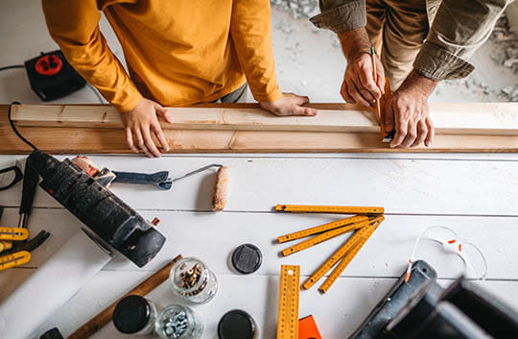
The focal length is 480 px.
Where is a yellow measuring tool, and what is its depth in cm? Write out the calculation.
Location: (329, 209)
Endpoints: (275, 207), (384, 211)
Size in the image = √((384 − 275)² + (211 − 207)²) = 109 px
True size ≈ 19.8 cm
Distance = focal length × true size ÷ size in the image = 480 × 19.8 ÷ 109 = 87.2 cm
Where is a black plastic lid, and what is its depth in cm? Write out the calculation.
Location: (131, 314)
Endpoints: (117, 328), (146, 300)
Size in the image = √((146 − 117)² + (328 − 300)²) = 40 px
True size ≈ 6.3 cm
Distance = focal length × true size ÷ size in the image = 480 × 6.3 ÷ 40 = 75.6 cm
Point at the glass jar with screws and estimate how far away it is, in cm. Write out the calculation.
Location: (193, 280)
Endpoints: (174, 265), (213, 297)
Size in the image = √((213 − 174)² + (297 − 265)²) = 50 px
True size ≈ 8.3 cm
Distance = focal length × true size ÷ size in the image = 480 × 8.3 ÷ 50 = 79.7 cm
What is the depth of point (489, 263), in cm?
83.5
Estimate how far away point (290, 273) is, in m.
0.830
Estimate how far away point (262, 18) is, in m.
0.879
